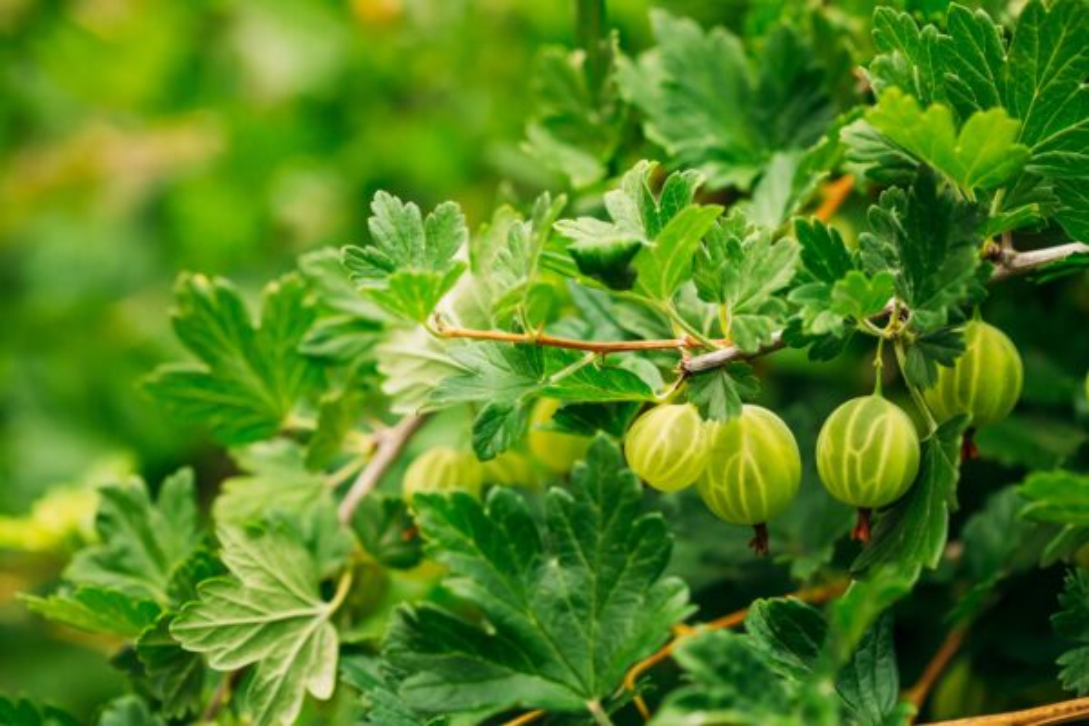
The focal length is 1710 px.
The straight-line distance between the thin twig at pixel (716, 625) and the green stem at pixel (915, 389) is 7 cm.
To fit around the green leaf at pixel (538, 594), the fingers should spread 5 cm.
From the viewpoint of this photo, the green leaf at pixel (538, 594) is 26 cm away.
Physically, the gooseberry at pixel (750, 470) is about 2 cm in length.
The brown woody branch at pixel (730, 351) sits 26 cm from the camera.
